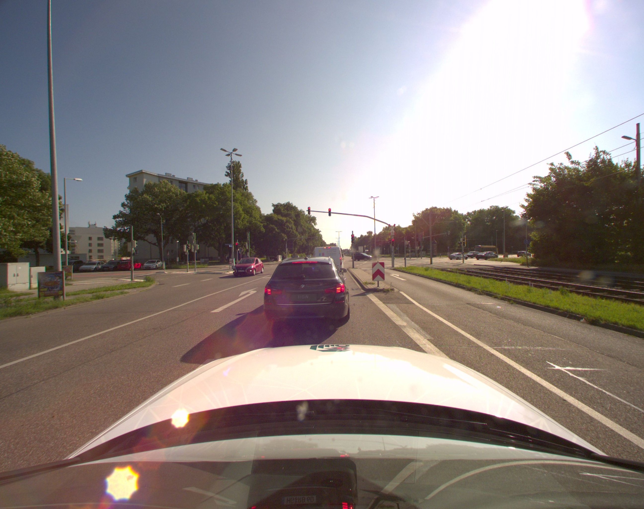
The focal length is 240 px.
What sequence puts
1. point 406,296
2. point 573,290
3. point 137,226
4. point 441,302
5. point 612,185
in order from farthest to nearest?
point 137,226 → point 612,185 → point 573,290 → point 406,296 → point 441,302

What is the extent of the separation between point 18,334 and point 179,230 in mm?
49113

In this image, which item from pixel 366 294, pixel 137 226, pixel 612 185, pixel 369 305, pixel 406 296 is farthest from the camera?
pixel 137 226

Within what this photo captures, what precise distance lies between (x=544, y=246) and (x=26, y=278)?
44845mm

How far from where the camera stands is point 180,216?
2178 inches

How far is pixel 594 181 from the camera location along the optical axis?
63.4 feet

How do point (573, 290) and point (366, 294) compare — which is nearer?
point (366, 294)

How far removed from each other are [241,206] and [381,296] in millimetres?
48708

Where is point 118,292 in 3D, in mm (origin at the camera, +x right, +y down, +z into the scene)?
(-9446, 1773, 10958)

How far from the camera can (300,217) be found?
67.1m

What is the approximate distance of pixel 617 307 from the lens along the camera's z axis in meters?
6.19

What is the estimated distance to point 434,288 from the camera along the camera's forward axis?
33.0 ft

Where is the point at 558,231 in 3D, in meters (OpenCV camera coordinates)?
(24.29, -2.27, 25.18)

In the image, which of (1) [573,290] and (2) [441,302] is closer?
(2) [441,302]

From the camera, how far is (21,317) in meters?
6.92

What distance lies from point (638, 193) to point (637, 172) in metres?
2.23

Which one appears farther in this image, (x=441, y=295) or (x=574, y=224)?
(x=574, y=224)

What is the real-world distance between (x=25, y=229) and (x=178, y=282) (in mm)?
15003

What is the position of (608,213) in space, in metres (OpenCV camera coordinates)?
(22.85, -3.13, 19.50)

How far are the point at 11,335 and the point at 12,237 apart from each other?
814 inches

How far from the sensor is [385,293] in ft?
31.8

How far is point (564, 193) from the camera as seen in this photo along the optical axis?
22.6m

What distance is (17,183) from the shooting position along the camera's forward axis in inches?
741
